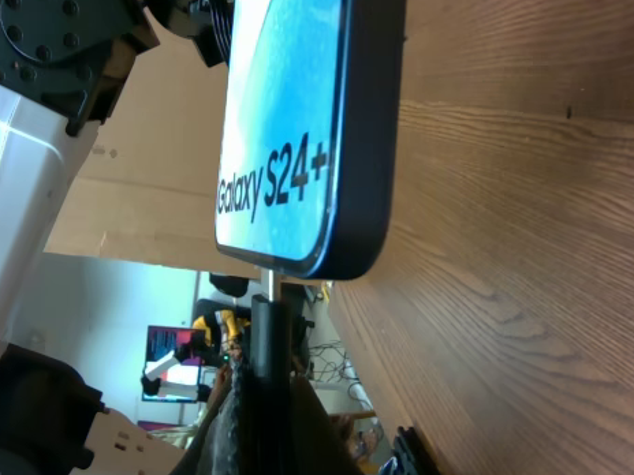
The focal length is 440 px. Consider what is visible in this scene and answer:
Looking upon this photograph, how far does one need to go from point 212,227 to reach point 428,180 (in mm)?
361

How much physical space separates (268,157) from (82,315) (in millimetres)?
3795

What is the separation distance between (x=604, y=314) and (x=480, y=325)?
0.425ft

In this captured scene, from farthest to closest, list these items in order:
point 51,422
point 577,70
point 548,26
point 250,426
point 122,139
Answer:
point 122,139 → point 548,26 → point 577,70 → point 51,422 → point 250,426

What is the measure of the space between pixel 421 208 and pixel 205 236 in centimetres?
36.2

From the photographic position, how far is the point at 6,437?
23.7cm

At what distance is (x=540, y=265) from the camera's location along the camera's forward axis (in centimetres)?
36.9

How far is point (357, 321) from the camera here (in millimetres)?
715

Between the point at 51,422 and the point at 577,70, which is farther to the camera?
the point at 577,70

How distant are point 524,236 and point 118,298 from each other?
346.3cm

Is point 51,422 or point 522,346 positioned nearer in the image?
point 51,422

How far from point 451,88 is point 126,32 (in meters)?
0.429

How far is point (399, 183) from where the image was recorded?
0.635 meters

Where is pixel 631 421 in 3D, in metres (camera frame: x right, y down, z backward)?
(0.190, 0.112, -0.284)

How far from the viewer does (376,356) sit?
0.633 meters

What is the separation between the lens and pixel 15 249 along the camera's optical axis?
212 mm

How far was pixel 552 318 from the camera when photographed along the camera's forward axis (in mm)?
351

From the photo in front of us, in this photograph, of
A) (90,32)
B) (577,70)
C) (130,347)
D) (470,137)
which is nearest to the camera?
(90,32)

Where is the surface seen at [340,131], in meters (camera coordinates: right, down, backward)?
(0.003, -0.012, -0.050)

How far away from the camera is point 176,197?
28.33 inches

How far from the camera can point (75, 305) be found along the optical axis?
10.888ft

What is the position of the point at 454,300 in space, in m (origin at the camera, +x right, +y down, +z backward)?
(0.141, 0.066, -0.474)
